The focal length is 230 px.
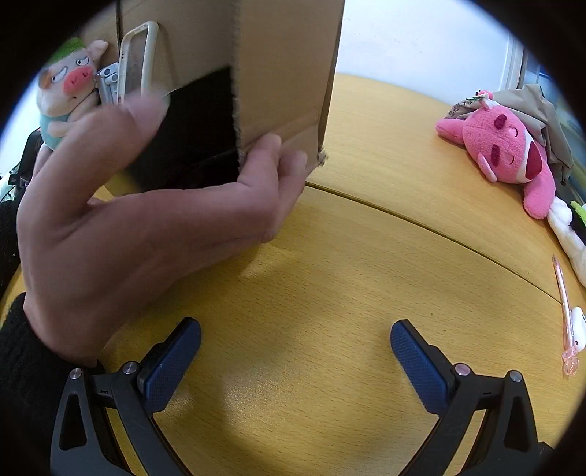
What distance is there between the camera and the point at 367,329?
0.112m

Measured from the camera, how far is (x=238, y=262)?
0.138 metres

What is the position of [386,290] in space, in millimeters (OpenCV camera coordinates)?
(55, 22, 125)

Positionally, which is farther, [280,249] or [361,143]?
[361,143]

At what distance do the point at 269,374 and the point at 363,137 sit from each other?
0.274 m

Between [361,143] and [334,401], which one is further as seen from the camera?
[361,143]

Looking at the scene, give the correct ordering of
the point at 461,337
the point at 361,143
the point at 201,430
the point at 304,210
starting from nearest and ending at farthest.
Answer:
the point at 201,430
the point at 461,337
the point at 304,210
the point at 361,143

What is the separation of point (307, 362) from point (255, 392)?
0.030m

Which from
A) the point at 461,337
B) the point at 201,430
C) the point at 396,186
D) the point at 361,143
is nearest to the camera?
the point at 201,430

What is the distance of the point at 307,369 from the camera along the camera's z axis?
0.100 meters

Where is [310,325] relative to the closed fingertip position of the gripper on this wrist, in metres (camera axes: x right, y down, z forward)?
(0.007, 0.001, -0.015)

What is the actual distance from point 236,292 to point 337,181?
0.126 metres

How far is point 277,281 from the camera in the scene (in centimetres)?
13.0

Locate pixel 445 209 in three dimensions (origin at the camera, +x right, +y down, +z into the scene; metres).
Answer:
(0.139, -0.041, 0.170)

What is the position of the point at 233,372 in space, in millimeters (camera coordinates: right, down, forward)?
(-31, 59, 99)

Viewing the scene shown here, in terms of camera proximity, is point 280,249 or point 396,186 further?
point 396,186

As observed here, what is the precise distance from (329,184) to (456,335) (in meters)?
0.152

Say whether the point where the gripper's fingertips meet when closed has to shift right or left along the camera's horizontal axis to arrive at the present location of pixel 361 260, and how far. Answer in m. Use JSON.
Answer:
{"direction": "right", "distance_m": 0.041}

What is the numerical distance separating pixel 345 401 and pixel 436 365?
0.158 feet

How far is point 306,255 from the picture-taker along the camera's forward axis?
0.141 metres

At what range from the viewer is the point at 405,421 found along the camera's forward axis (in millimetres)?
80

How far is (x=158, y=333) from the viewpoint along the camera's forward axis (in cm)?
10.9

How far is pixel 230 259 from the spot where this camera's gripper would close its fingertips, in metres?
0.054

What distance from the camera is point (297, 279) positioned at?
131 millimetres

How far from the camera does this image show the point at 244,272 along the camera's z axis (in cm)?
13.4

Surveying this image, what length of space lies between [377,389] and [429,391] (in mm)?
35

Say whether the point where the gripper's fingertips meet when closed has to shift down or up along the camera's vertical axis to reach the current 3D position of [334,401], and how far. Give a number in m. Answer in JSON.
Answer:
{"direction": "down", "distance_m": 0.034}
